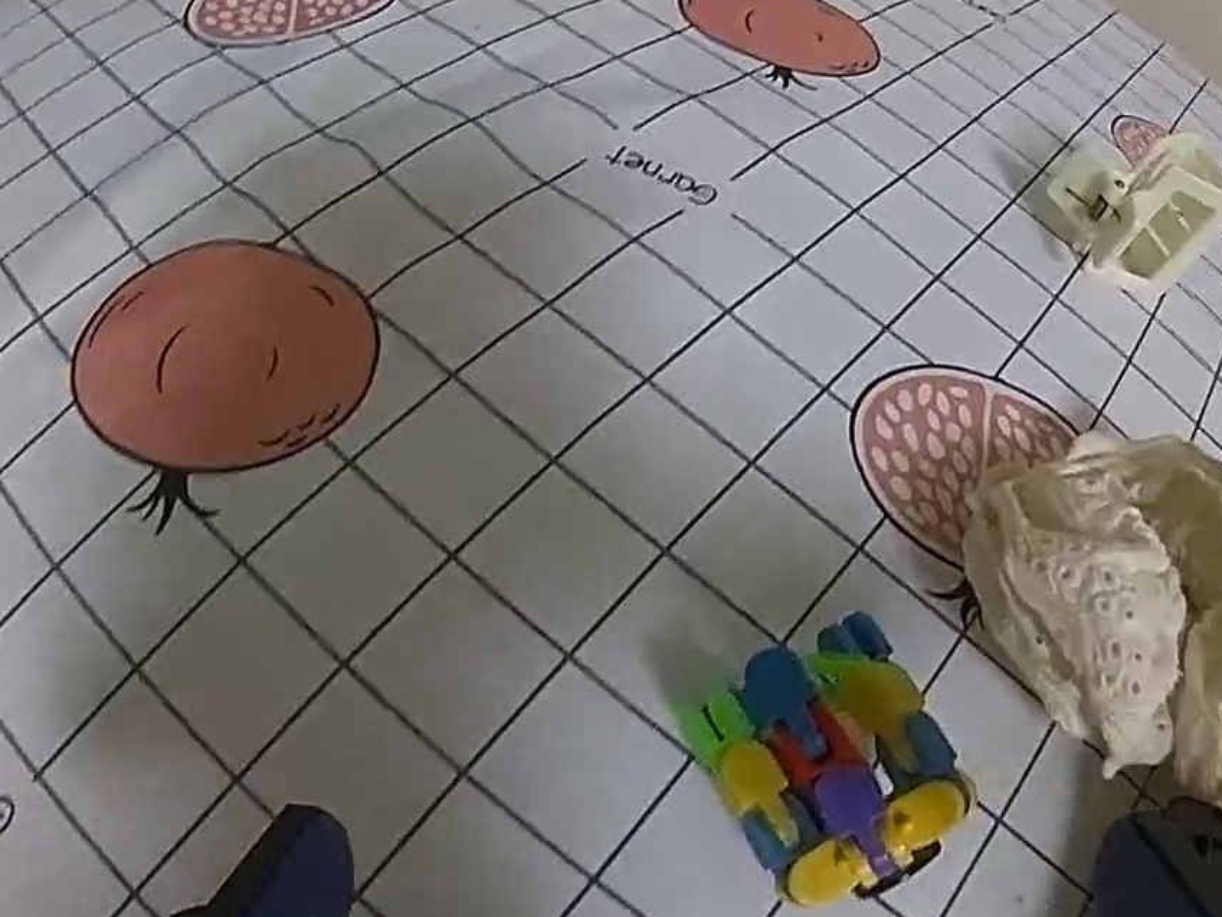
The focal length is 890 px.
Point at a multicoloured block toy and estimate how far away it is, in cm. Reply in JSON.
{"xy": [782, 740], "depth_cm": 13.0}
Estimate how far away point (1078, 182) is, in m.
0.23
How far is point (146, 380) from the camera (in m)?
0.15
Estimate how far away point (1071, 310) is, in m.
0.24
